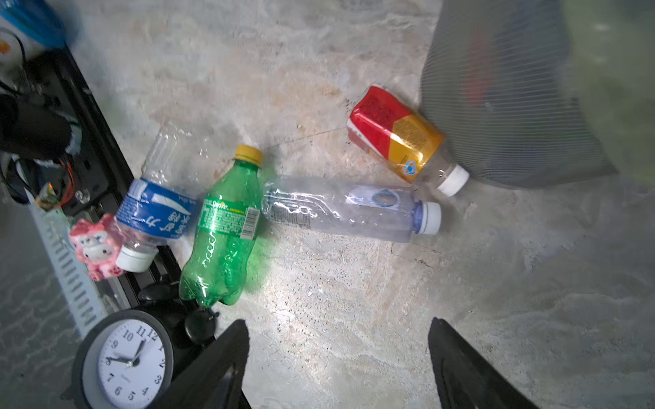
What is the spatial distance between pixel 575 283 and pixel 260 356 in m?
0.35

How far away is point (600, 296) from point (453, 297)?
0.15 m

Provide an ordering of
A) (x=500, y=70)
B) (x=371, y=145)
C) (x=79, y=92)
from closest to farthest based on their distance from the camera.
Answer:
(x=500, y=70), (x=371, y=145), (x=79, y=92)

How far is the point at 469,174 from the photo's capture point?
0.788 ft

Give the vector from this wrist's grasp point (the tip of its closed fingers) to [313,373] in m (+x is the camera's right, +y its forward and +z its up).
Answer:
(-0.022, 0.159, -0.126)

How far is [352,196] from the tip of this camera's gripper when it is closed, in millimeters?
176

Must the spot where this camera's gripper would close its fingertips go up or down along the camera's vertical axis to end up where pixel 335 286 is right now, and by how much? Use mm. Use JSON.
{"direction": "down", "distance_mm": 40}

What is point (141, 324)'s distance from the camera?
243mm

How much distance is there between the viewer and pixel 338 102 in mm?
298

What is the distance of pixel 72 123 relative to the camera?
310 millimetres

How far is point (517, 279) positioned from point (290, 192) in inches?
10.46

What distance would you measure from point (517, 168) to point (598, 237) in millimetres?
146

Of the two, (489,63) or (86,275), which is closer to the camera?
(489,63)

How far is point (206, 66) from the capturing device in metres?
0.33

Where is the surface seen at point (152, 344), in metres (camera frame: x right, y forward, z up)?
(-0.187, 0.238, -0.138)

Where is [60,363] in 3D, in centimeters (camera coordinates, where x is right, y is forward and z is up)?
(-32.5, 27.4, -17.9)

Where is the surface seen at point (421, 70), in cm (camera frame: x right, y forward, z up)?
(11.3, 29.4, 15.8)

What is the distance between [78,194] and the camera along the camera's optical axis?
0.30m

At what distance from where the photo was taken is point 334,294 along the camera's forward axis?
265 millimetres

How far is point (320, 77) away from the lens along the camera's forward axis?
12.03 inches

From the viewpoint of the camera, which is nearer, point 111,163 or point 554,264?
point 554,264

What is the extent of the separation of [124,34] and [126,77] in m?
0.07

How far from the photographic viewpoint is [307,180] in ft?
0.92

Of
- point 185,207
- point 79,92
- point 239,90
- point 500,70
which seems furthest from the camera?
point 79,92

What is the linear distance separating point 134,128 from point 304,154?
9.90 inches

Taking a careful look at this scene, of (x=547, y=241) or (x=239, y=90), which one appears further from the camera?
(x=239, y=90)

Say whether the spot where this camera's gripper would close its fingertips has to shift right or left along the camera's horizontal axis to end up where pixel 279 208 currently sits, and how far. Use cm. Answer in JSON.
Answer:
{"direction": "left", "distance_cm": 5.6}
